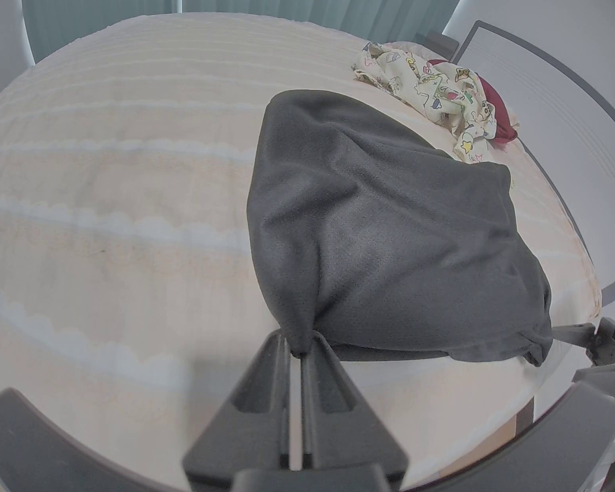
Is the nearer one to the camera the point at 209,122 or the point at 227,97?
the point at 209,122

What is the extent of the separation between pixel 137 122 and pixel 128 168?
0.225 ft

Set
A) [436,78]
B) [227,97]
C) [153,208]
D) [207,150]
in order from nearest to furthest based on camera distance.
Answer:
[153,208], [207,150], [227,97], [436,78]

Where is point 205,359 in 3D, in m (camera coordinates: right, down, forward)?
(-0.048, 0.055, 0.085)

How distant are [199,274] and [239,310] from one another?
0.029 metres

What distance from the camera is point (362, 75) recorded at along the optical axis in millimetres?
297

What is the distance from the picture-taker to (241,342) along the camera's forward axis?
93mm

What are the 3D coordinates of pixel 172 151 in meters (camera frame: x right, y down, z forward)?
(-0.107, -0.074, 0.132)

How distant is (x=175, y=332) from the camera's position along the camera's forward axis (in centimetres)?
8.6

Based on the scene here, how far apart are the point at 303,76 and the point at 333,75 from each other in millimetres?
72

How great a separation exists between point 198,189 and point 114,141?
4.29 inches

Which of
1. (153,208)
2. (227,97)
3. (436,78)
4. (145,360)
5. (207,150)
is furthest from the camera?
(436,78)

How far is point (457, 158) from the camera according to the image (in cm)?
25.5

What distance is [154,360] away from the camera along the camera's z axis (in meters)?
0.076

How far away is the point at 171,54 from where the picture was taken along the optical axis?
0.221 m

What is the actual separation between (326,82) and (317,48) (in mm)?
259

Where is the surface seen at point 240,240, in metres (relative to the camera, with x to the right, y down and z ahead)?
(-0.039, -0.003, 0.117)

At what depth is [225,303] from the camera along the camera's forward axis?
9.9cm

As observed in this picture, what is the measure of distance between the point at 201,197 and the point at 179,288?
0.061 metres

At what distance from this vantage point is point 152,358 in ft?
0.251

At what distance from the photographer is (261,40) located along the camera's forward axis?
334 mm

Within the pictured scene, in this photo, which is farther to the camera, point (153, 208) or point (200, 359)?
point (153, 208)

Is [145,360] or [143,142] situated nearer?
[145,360]
